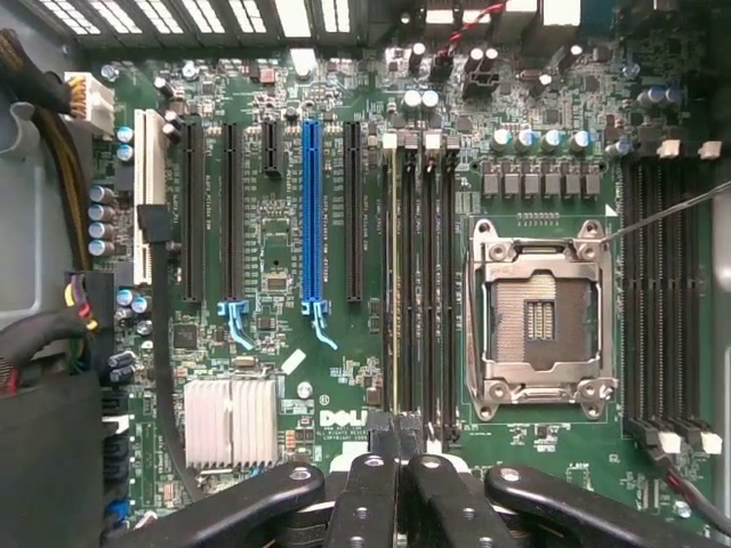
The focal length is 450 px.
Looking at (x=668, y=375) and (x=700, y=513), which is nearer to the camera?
(x=700, y=513)

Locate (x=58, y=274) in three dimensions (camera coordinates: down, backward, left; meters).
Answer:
(-0.002, -0.217, 0.149)

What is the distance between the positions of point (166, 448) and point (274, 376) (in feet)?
0.217

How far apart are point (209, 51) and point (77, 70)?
68 mm

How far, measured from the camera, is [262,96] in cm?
23.3

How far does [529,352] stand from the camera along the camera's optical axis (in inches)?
9.01

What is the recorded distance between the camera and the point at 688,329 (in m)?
0.229

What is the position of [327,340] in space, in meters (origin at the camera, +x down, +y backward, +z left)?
(0.029, -0.216, 0.018)

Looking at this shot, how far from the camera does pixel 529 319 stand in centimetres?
23.0

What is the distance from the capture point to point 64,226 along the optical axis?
22.2 centimetres

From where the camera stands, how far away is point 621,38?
23.3 centimetres

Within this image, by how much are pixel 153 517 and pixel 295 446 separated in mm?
83

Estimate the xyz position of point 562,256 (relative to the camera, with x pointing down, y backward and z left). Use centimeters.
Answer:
(-1.2, -22.7, -10.1)

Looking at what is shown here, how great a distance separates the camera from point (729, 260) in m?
0.228

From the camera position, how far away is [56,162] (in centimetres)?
21.3

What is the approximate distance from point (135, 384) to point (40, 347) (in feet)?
0.229

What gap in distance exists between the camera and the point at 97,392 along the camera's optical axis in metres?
0.207

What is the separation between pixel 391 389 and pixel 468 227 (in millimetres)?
92

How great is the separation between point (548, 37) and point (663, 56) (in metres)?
0.071
